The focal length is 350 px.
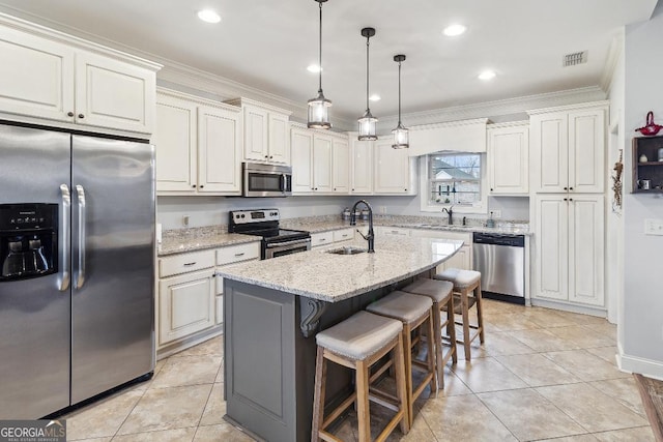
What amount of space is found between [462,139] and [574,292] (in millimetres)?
2368

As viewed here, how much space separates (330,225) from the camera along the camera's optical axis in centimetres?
537

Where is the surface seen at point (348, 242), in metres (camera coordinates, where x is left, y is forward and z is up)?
(-0.26, 5.31, -0.33)

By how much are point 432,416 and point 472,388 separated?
497 millimetres

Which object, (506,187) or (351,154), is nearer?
(506,187)

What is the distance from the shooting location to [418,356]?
2.98 m

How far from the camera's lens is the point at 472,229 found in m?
4.67

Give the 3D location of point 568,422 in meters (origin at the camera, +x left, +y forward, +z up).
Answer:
(-1.44, 2.15, -1.23)

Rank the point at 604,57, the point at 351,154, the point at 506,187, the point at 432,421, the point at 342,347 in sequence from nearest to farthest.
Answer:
1. the point at 342,347
2. the point at 432,421
3. the point at 604,57
4. the point at 506,187
5. the point at 351,154

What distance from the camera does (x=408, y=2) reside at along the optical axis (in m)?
2.44

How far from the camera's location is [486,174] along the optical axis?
16.7 ft

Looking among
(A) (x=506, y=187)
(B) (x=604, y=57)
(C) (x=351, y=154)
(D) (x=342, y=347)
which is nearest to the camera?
(D) (x=342, y=347)

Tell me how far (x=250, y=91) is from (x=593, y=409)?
4394 mm

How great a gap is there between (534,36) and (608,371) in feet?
9.09

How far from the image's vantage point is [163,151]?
127 inches

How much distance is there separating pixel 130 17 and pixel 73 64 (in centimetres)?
65

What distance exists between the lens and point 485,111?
5.04 metres

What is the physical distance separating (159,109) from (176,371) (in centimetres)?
225

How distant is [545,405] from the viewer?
234 cm

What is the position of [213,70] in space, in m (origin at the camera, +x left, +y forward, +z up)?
(1.24, 3.71, 1.58)

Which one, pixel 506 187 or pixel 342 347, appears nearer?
pixel 342 347

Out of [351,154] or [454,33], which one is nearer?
[454,33]

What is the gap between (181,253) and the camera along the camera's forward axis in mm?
3053
